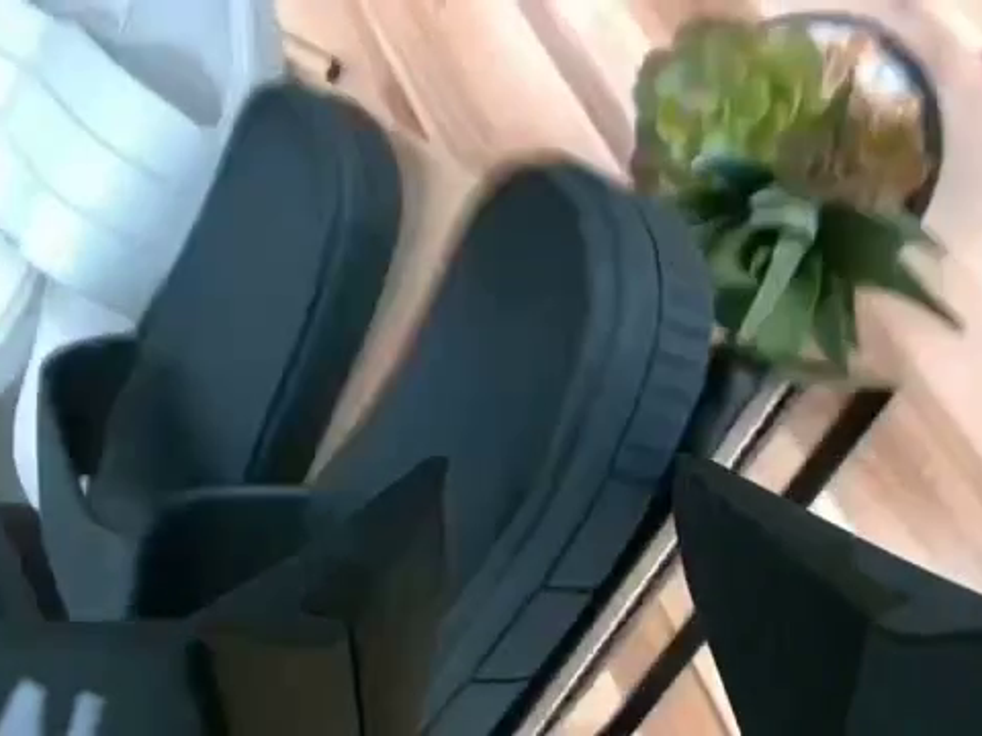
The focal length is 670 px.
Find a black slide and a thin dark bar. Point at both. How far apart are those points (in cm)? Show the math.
Black slide: pixel (197, 401), depth ≈ 22.8 cm
Thin dark bar: pixel (665, 671), depth ≈ 32.8 cm
Offset across the image ≈ 23.2 cm
Depth offset = 32.8 - 22.8 = 10.0 cm
Total distance = √(offset across the image² + depth offset²) = √(23.2² + 10.0²) = 25.3 cm
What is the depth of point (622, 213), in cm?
12.9
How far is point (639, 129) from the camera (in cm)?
25.0
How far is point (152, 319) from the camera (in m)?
0.25
